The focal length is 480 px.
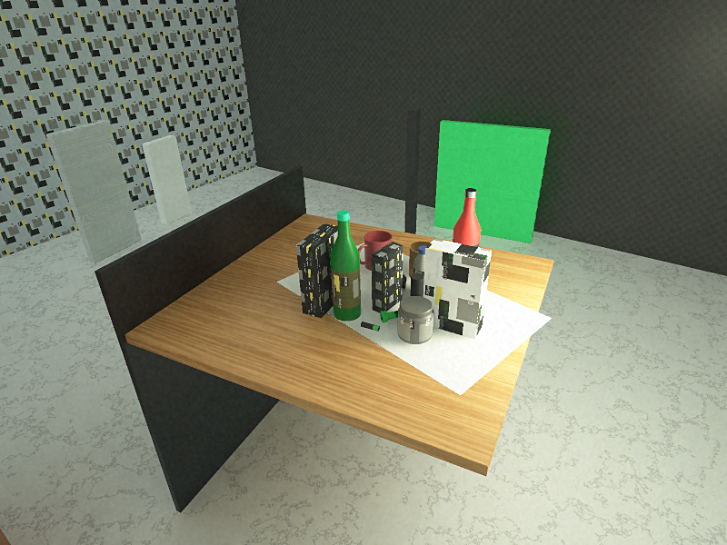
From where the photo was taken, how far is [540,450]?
1836 mm

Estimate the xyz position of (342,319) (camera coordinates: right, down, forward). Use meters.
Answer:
(-0.058, 0.126, 1.308)

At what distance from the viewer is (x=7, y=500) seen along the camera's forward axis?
1.697 m

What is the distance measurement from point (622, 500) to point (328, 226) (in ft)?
4.486

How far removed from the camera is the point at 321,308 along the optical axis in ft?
4.288

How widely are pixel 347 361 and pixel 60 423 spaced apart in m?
1.526

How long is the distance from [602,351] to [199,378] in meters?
1.843

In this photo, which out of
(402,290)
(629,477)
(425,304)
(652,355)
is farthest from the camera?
(652,355)

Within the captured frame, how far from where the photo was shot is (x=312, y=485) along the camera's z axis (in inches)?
67.82

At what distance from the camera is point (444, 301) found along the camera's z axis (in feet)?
4.003

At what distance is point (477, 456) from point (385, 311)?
0.473 m

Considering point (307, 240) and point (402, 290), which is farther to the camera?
point (402, 290)

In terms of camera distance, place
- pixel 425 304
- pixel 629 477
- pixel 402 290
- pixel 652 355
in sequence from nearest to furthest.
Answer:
pixel 425 304, pixel 402 290, pixel 629 477, pixel 652 355

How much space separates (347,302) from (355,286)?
4.8 centimetres

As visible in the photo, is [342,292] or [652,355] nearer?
[342,292]

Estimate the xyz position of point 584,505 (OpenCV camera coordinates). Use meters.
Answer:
(0.747, 0.787, 1.635)

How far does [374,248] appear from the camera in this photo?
1499 mm

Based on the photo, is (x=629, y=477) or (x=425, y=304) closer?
(x=425, y=304)

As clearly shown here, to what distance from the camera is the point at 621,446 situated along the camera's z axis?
6.046ft

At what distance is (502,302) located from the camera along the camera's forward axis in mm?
1370

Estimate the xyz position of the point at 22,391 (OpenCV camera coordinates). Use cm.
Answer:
(-152.7, 53.5, 216.5)

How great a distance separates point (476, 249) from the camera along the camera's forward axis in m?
1.165

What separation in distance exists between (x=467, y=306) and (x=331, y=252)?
0.369 m
